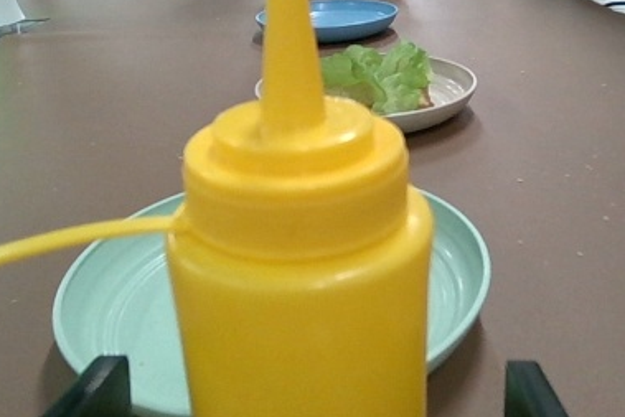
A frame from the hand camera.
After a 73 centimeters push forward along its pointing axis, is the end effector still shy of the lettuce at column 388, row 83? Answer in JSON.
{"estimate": false}
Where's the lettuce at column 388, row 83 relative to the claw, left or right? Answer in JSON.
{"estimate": "right"}
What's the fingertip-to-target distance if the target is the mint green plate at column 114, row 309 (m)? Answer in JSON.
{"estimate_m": 0.170}
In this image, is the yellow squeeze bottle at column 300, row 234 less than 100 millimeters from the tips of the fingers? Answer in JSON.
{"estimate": true}
